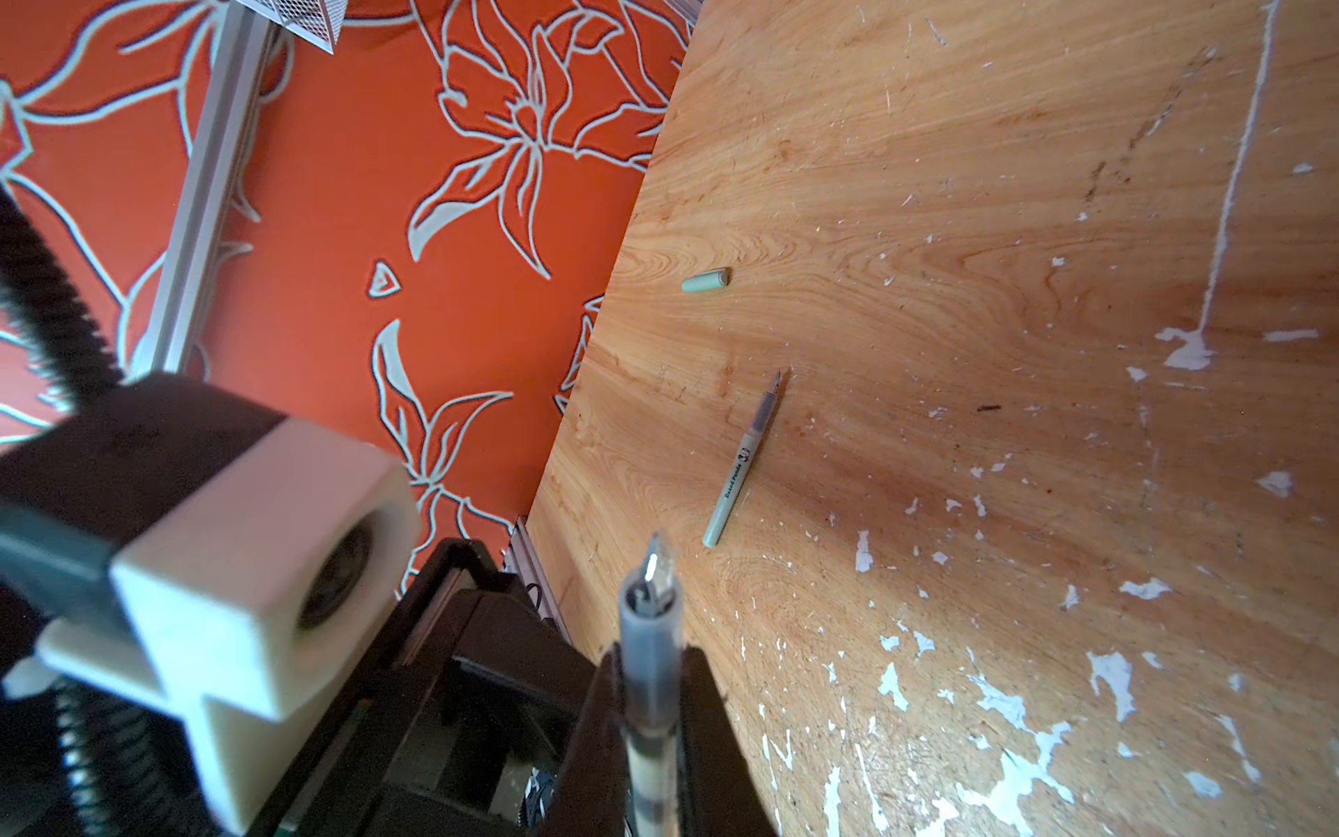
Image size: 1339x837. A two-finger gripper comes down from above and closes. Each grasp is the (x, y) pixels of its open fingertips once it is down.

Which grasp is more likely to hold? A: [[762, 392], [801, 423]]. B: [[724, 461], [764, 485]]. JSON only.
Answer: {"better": "B", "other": "off_balance"}

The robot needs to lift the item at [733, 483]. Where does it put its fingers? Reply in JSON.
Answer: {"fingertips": [[723, 454], [767, 488]]}

